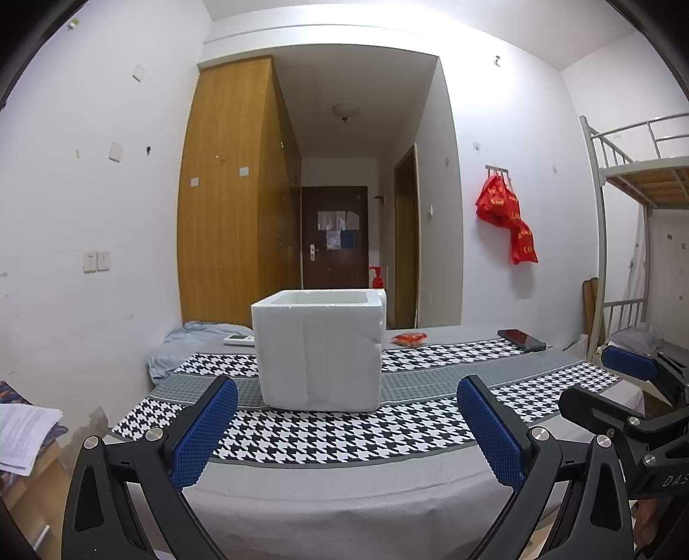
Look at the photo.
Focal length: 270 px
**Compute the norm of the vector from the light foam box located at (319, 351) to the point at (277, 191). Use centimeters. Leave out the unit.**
207.9

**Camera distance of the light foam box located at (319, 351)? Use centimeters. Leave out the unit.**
34.9

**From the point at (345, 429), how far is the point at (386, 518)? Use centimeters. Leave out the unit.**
15.0

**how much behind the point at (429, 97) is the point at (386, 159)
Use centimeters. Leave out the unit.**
165.7

